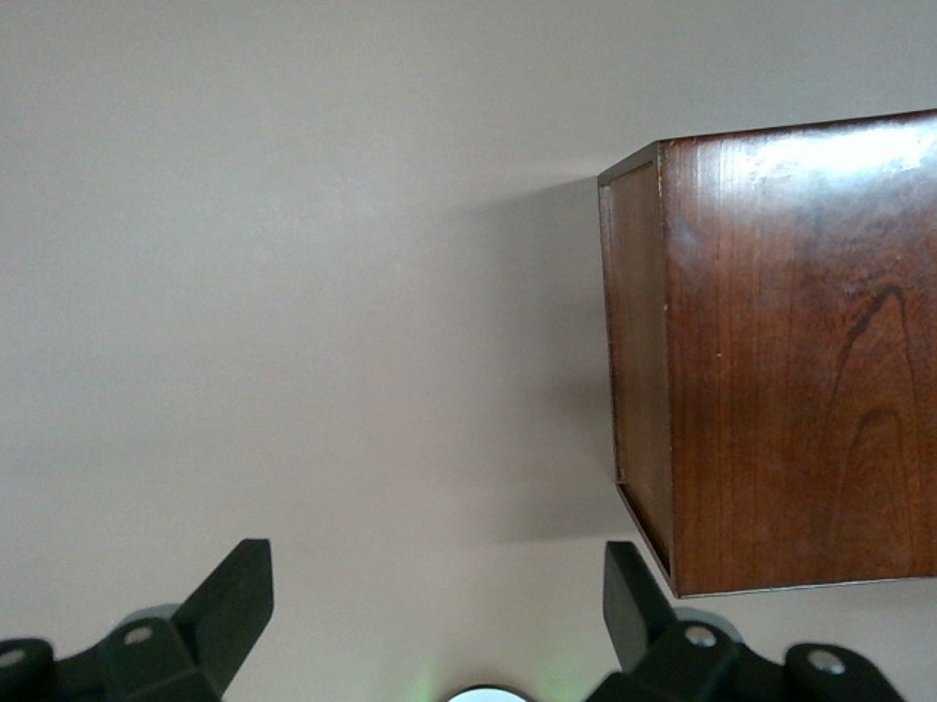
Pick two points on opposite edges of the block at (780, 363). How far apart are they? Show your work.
True span ≈ 34.0 cm
Edges: (766, 129), (794, 586)
Span in the image = √((794 − 766)² + (586 − 129)²) = 458 px
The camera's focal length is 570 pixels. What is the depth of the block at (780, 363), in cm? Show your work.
Depth = focal length × true span ÷ span in the image = 570 × 34.0 ÷ 458 = 42.3 cm
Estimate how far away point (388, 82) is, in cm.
57.1
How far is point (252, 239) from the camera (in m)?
0.605
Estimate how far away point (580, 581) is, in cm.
67.3
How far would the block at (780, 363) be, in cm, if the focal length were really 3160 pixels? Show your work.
Depth = focal length × true span ÷ span in the image = 3160 × 34.0 ÷ 458 = 234.6 cm
